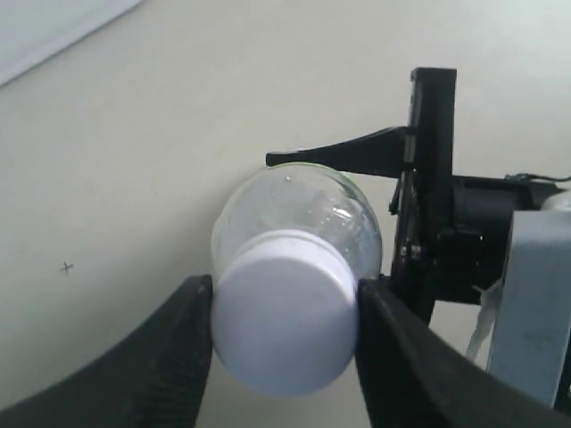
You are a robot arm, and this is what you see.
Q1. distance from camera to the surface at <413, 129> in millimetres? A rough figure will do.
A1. 214

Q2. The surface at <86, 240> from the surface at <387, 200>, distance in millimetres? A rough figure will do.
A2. 225

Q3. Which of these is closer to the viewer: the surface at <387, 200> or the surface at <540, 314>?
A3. surface at <540, 314>

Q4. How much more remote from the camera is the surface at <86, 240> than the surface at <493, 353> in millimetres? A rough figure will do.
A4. 152

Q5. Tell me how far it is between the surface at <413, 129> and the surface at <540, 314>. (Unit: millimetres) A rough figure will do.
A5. 100

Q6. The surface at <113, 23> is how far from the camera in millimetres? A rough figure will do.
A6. 318

